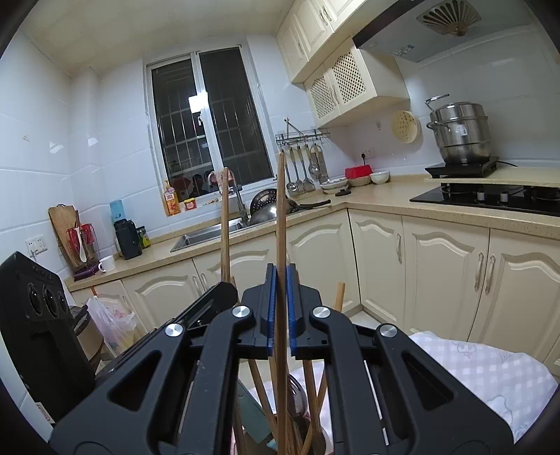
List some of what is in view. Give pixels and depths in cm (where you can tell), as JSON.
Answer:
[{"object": "pink checked cloth", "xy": [490, 367]}, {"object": "hob", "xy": [490, 199]}, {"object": "metal spoon", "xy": [298, 391]}, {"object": "plastic bag", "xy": [112, 325], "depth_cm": 71.9}, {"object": "steel pot", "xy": [459, 137], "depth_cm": 58.6}]

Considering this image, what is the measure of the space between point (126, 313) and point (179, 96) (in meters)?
1.60

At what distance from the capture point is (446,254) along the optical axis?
0.60m

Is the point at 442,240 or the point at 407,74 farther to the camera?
the point at 407,74

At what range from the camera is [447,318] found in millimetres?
618

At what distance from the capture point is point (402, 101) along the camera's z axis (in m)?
1.10

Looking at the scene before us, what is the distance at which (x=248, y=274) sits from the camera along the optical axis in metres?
1.05

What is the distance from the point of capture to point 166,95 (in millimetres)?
1399

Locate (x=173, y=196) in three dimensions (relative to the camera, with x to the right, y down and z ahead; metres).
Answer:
(-0.796, -0.140, 1.449)

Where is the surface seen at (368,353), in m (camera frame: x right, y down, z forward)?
(0.031, 0.049, 0.061)

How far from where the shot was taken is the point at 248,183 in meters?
1.68

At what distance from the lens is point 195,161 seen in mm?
1541

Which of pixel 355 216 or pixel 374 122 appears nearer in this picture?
pixel 355 216

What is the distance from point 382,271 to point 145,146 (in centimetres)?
175.9

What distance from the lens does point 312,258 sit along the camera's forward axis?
115.0cm

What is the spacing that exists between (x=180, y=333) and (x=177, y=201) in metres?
1.60

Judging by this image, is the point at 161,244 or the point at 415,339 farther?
the point at 161,244

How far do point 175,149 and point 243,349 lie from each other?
5.664ft
